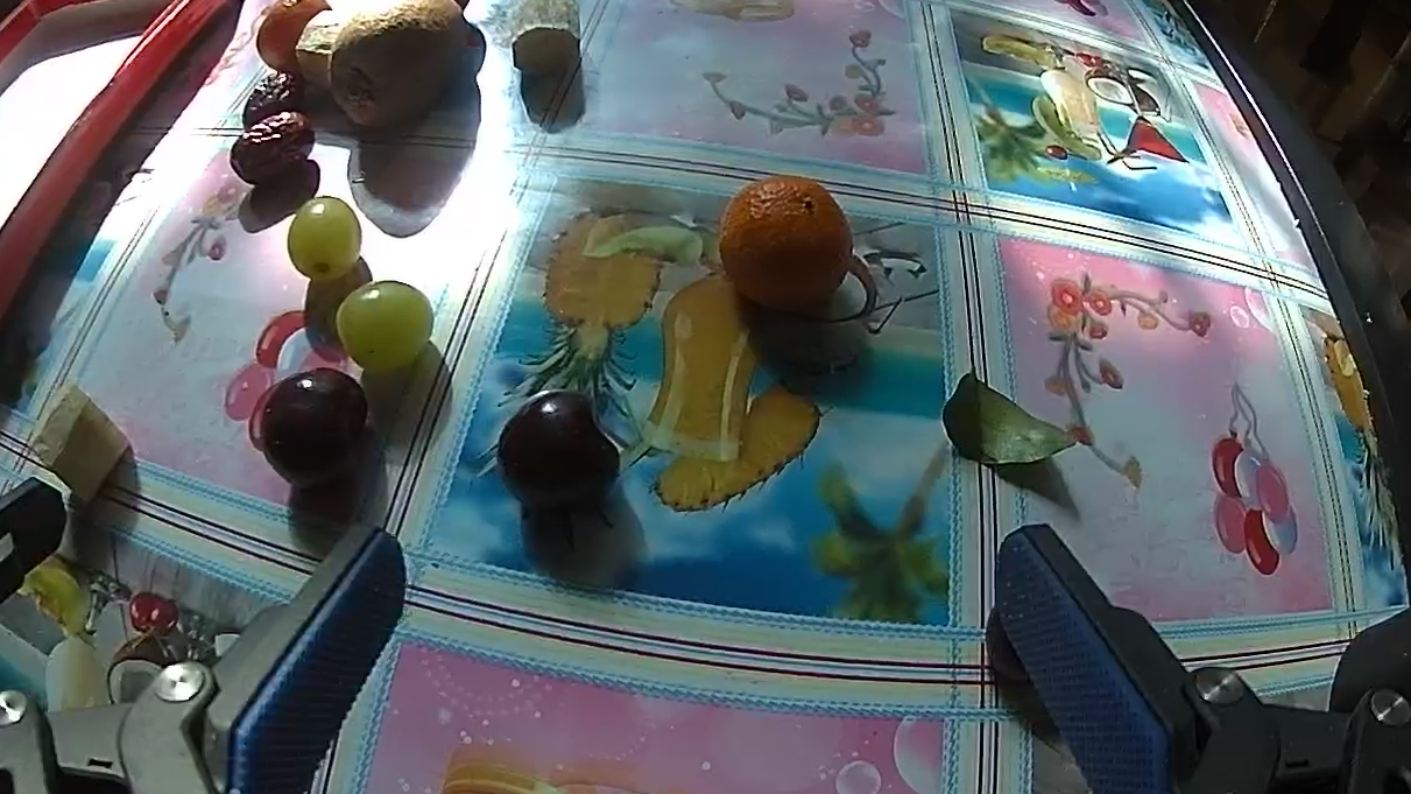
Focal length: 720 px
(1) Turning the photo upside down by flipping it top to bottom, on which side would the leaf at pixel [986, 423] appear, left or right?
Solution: right
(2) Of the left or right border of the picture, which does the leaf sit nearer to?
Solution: right
